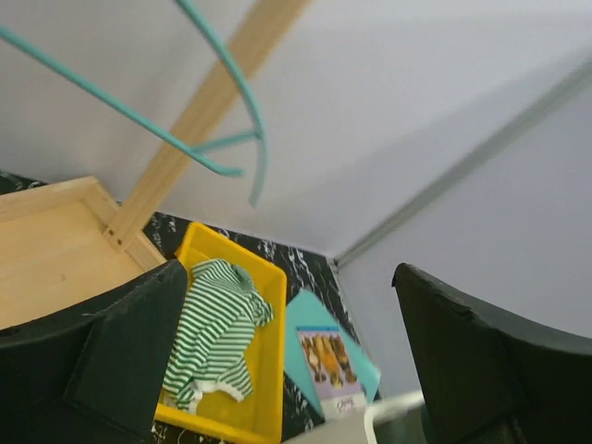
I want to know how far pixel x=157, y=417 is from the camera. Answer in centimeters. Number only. 48.3
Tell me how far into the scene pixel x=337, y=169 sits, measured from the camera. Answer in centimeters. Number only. 84.1
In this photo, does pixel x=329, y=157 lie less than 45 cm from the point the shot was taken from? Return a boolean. False
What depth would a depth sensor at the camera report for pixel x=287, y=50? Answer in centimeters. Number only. 57.4
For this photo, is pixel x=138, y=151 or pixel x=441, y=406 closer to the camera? pixel x=441, y=406
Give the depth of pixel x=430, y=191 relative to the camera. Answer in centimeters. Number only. 100.1
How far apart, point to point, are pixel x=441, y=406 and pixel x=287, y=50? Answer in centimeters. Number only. 57.8
